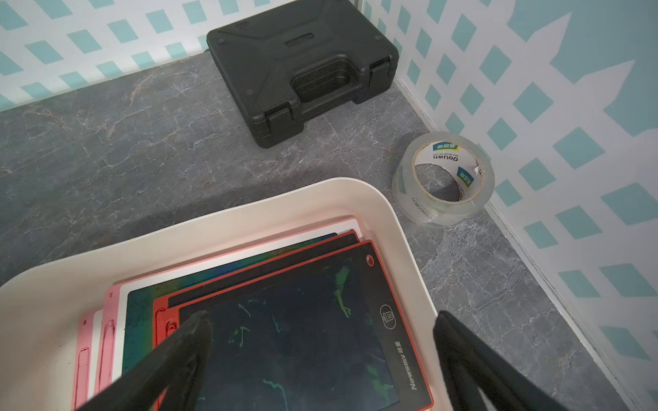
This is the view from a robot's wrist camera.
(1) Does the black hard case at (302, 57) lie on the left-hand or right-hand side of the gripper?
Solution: I'd say left.
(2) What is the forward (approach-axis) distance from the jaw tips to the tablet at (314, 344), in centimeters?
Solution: Estimated 7.6 centimeters.
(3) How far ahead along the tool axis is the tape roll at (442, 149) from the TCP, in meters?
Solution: About 0.232 meters.
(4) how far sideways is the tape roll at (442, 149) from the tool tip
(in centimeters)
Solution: That's 15.0 centimeters to the right.
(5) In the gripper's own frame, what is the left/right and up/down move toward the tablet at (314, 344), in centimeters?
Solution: The in-plane displacement from the gripper axis to the tablet at (314, 344) amounts to 1.1 centimeters to the left and 12.4 centimeters down.
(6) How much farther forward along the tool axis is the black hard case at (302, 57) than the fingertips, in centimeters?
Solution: 30.8 centimeters.
